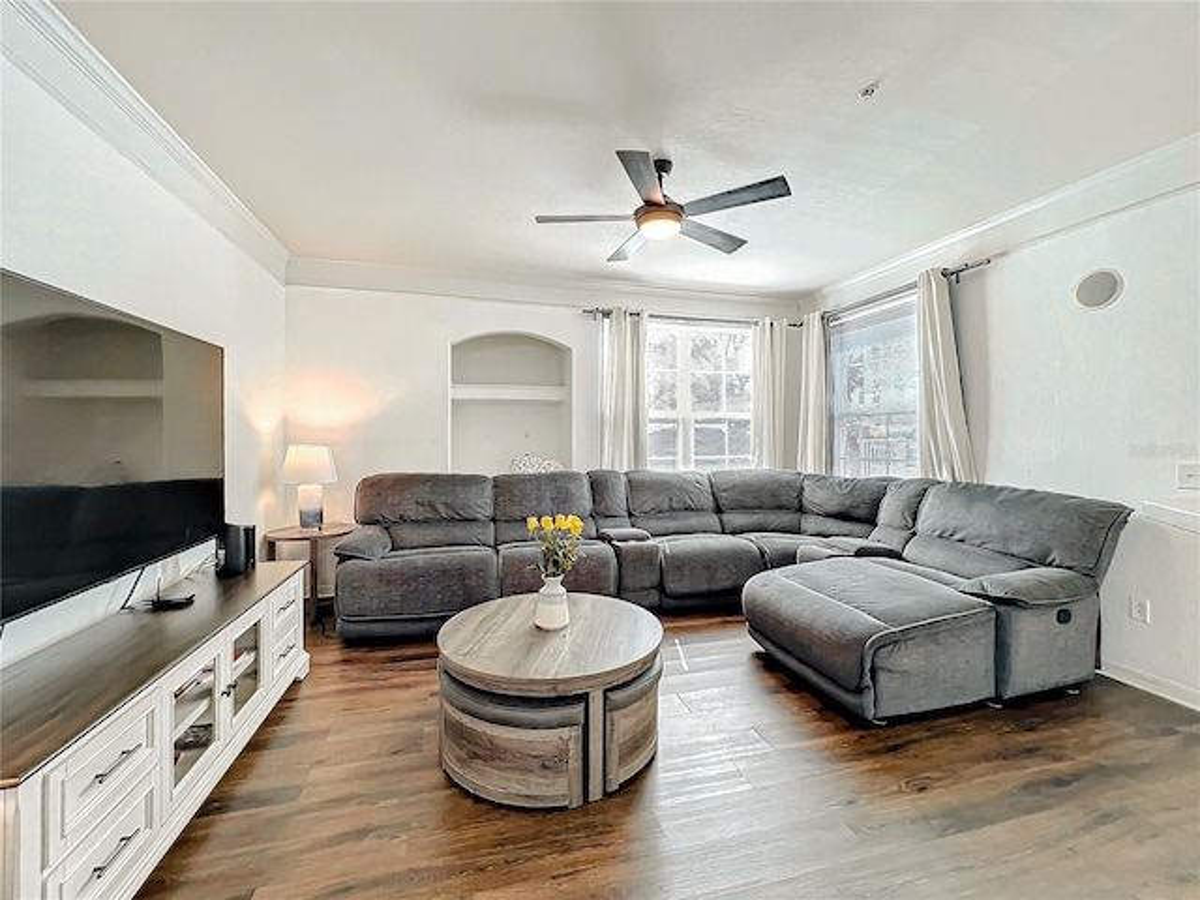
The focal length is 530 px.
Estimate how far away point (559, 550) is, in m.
2.35
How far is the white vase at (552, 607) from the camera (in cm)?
234.4
